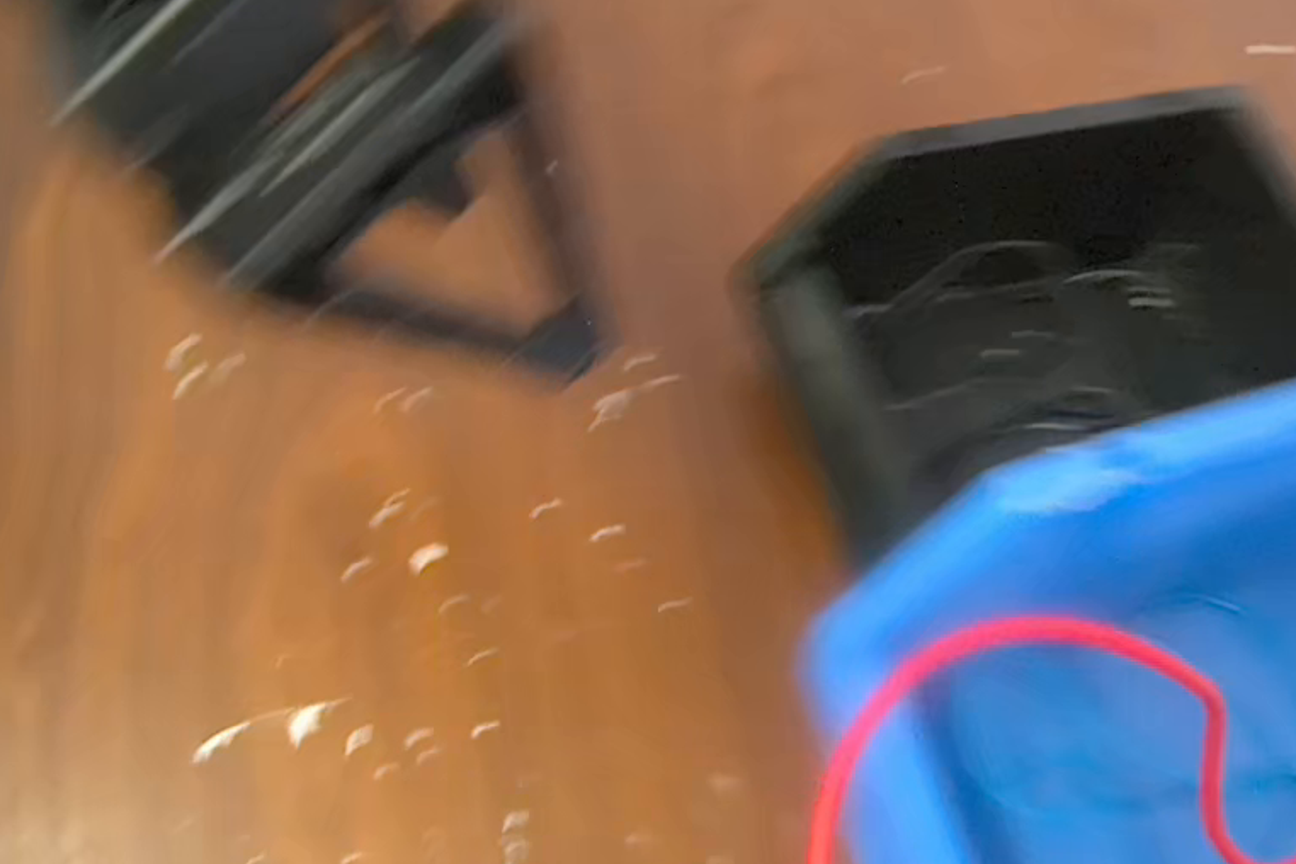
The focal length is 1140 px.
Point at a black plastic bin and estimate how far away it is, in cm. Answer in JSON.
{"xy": [1053, 276], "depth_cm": 43.9}
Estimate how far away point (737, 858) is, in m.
0.318
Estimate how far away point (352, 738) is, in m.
0.318
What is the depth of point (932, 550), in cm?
26.7
